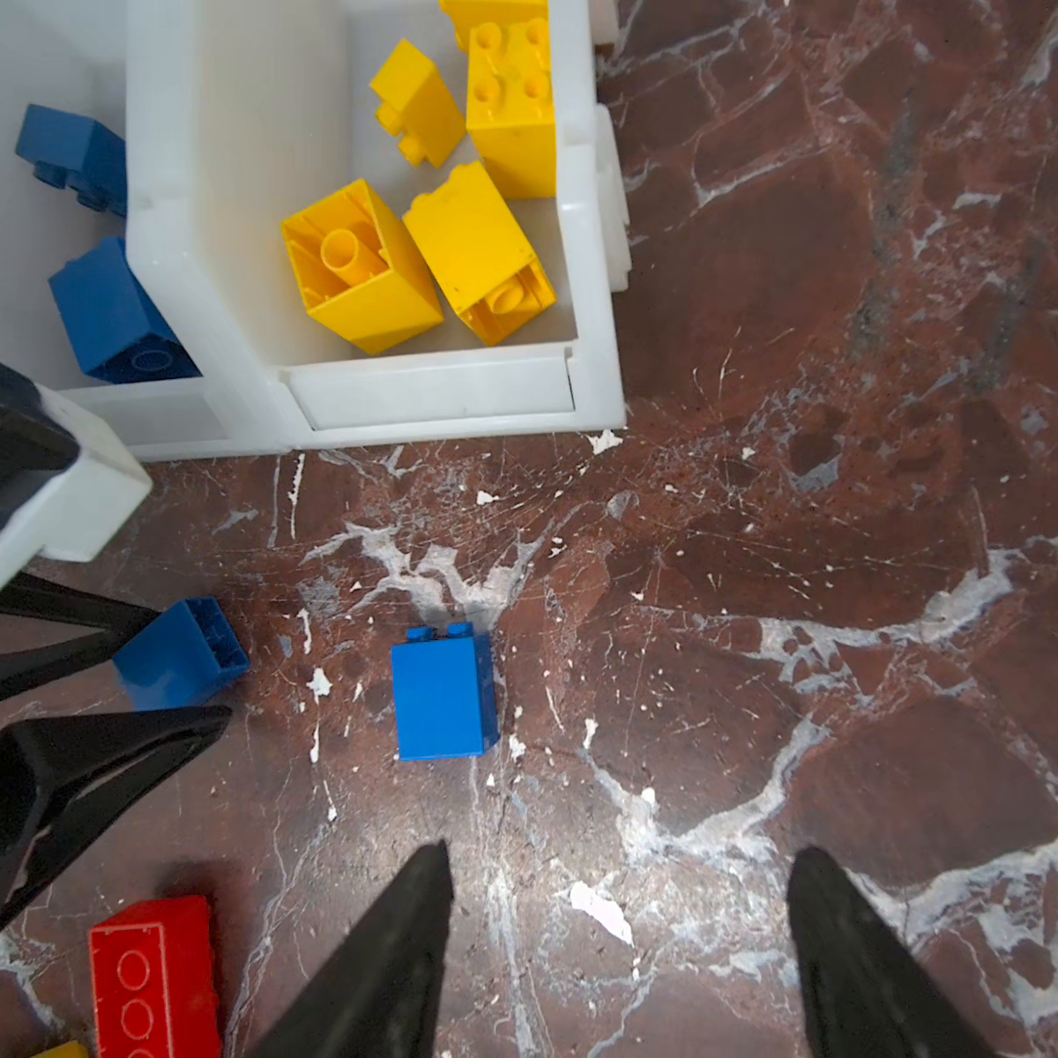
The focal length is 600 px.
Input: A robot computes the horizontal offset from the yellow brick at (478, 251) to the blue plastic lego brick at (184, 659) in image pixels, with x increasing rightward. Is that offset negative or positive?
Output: Negative.
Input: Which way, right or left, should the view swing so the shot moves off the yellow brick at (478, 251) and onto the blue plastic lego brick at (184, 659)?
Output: Left.
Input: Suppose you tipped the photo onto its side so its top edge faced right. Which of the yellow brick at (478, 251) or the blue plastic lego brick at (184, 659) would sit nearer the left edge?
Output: The blue plastic lego brick.
